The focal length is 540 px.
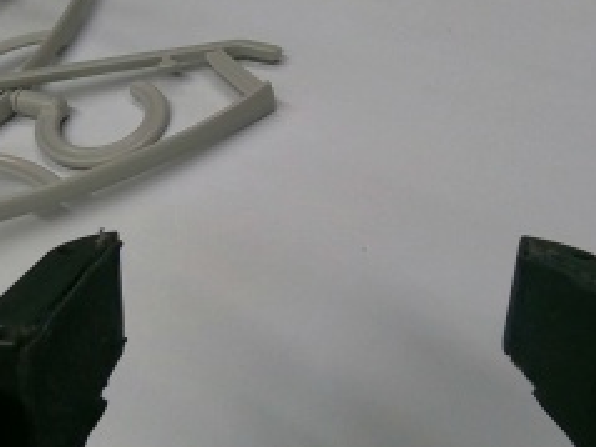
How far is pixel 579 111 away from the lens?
0.248m

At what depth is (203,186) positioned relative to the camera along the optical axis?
0.234 metres

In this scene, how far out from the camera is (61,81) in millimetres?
283

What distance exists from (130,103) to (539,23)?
0.220 metres

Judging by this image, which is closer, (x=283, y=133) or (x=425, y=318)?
(x=425, y=318)

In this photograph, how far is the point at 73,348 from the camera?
7.5 centimetres

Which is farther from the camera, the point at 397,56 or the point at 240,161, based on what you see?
the point at 397,56

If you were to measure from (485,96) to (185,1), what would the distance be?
19.6 cm

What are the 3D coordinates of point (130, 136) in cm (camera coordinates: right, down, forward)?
(-8.1, -4.2, 25.6)

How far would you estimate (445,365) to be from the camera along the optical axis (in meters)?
0.175

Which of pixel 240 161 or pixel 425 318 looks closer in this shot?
pixel 425 318

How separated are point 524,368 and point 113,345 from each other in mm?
70

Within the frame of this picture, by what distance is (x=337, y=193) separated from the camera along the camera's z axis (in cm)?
22.7

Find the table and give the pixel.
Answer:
[430,101]

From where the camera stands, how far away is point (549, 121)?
24.6 centimetres

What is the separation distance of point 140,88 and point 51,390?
23.4 cm

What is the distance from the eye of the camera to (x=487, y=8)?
12.16 inches

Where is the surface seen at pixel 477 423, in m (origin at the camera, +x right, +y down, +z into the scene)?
(0.052, 0.059, 0.162)
